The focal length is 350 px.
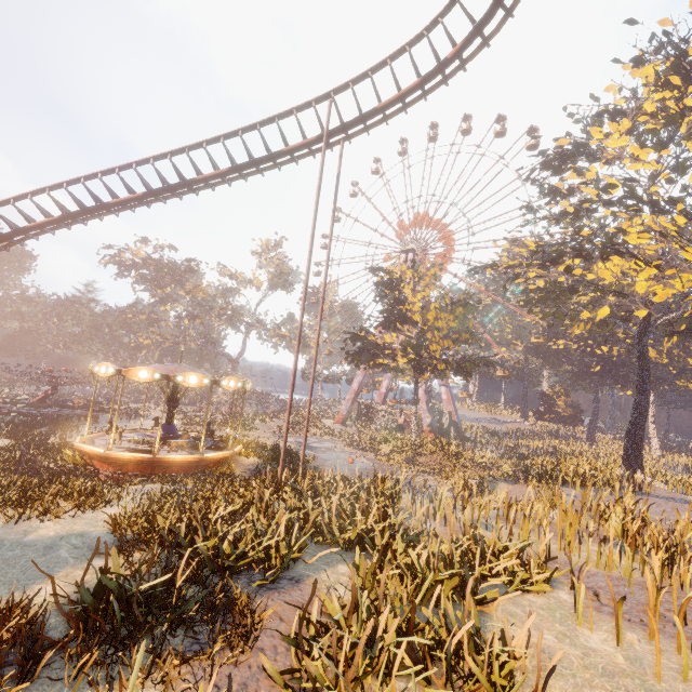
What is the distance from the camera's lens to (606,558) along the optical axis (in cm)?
916

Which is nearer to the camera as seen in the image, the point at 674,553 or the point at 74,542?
the point at 74,542

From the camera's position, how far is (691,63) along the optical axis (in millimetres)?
21422

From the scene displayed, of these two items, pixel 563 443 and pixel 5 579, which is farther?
pixel 563 443

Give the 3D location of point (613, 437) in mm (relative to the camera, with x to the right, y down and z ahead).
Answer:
(47010, 16050, 60781)

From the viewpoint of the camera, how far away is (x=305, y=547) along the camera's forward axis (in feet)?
25.3

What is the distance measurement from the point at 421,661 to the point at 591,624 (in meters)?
3.58

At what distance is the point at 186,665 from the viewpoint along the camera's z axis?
4.56 metres

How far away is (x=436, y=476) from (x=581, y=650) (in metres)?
20.8

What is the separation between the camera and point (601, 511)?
12.8 meters

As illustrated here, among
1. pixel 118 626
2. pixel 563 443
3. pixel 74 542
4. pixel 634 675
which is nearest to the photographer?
pixel 118 626

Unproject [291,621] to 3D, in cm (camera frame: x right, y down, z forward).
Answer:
(-91, 456, 574)

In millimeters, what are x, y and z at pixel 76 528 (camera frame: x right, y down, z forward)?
(-6274, 4237, 8047)

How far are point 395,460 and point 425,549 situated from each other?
80.4 feet

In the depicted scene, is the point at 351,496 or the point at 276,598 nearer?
the point at 276,598

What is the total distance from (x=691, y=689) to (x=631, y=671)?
762mm

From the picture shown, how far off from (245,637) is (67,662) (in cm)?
223

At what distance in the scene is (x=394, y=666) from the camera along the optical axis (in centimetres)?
477

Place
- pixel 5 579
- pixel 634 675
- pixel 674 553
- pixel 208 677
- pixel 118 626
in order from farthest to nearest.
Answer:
1. pixel 674 553
2. pixel 5 579
3. pixel 634 675
4. pixel 118 626
5. pixel 208 677

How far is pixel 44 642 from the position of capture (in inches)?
186

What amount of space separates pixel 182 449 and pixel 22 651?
13802mm

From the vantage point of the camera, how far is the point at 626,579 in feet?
29.2

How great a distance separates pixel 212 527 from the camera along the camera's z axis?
23.6 ft
